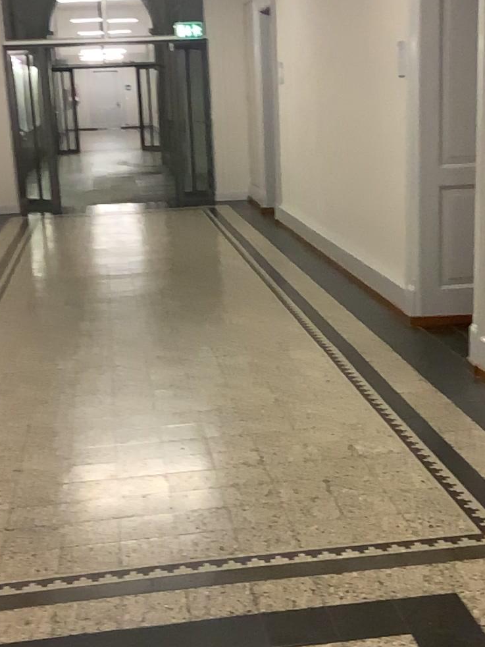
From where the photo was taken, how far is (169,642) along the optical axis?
295 centimetres

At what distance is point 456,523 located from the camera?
3.61 meters

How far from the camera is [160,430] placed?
15.2 feet

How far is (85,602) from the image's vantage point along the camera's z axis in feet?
10.5

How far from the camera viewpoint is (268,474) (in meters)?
4.08

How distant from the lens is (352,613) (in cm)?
306

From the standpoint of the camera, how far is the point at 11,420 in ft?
15.9
